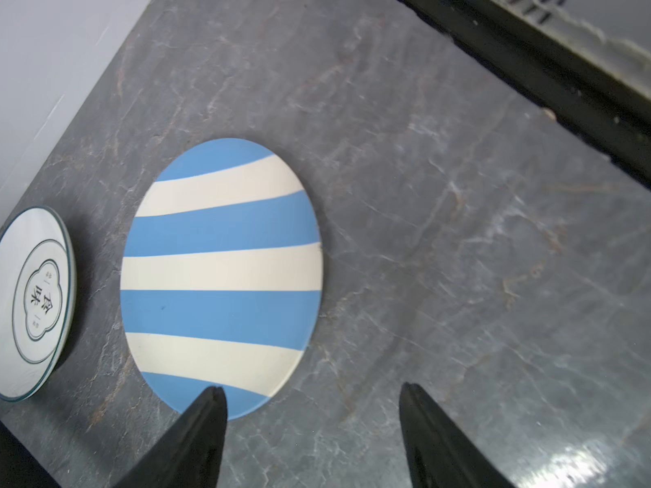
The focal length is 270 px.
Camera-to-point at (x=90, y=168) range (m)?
About 0.309 metres.

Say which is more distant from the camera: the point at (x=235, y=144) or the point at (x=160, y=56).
The point at (x=160, y=56).

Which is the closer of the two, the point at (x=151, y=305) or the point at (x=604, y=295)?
The point at (x=604, y=295).

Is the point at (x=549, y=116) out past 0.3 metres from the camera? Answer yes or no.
No.

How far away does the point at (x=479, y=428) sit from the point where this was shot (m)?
About 0.146 metres.

